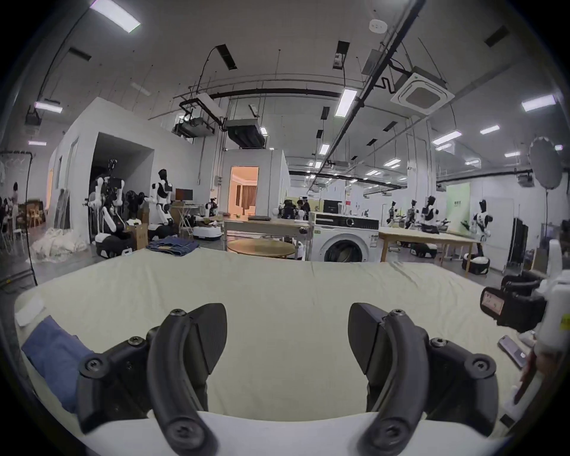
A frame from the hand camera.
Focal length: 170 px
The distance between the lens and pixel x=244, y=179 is 264.0 inches.
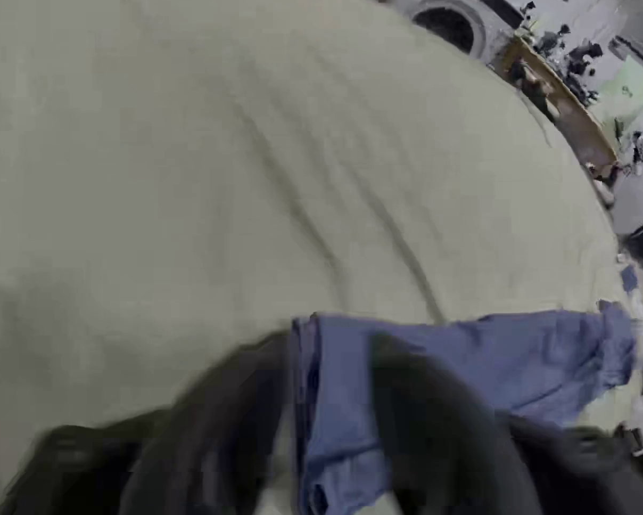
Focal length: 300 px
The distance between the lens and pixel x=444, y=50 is 25.4 inches.
